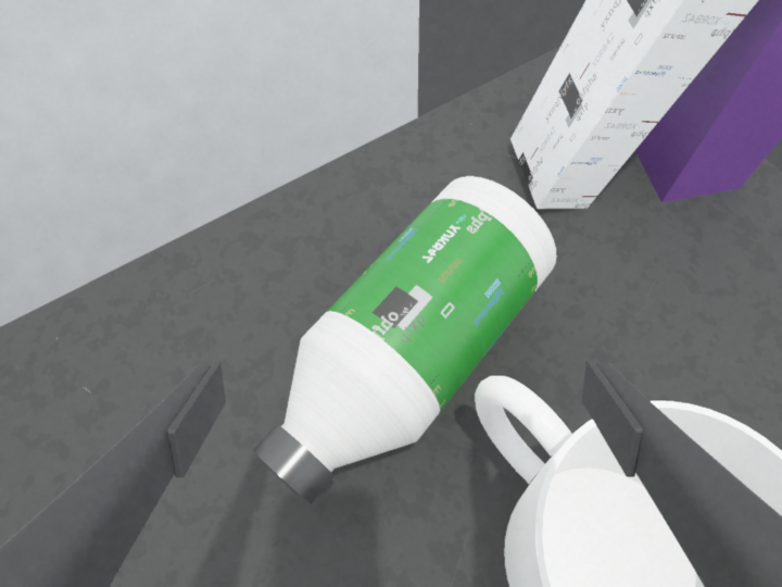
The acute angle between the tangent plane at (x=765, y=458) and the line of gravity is 1 deg.
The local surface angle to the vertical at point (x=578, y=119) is 14 deg.
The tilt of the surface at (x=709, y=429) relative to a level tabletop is 89 deg.
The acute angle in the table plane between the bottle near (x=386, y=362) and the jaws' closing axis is 51 deg.
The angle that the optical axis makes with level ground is 62 deg.
